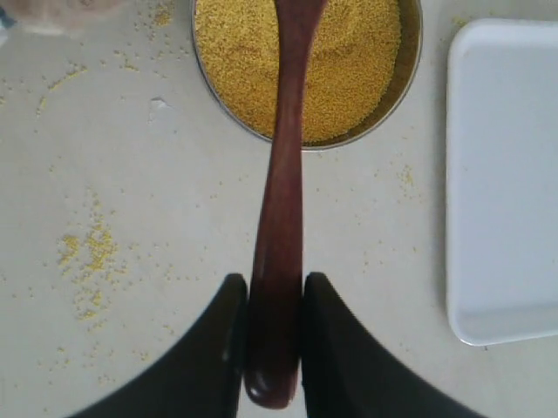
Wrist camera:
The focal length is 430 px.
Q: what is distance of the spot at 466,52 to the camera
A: 34.3 centimetres
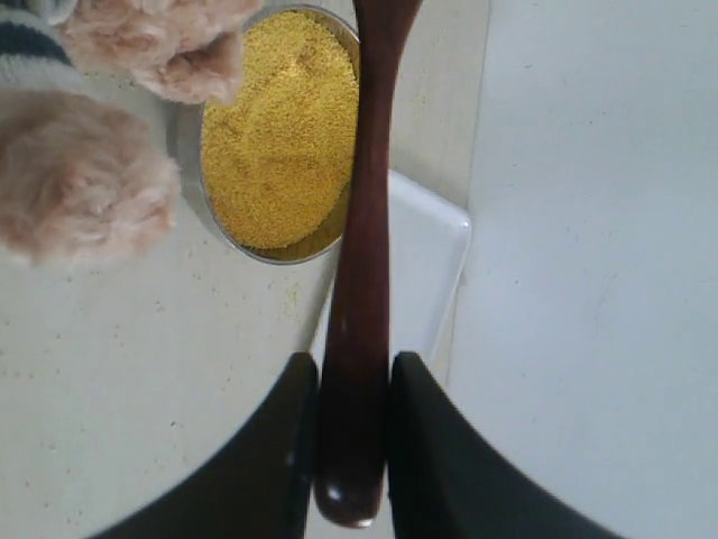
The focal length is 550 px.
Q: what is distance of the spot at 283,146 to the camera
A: 32.8 centimetres
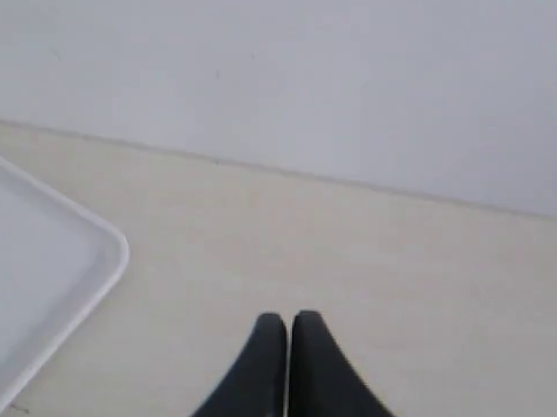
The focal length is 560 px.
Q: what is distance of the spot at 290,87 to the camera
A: 46.1 centimetres
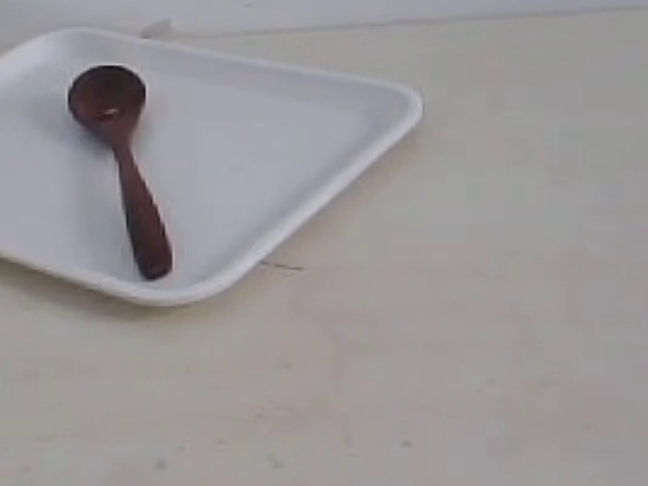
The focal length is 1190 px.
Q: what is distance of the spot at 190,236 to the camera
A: 50.9 centimetres
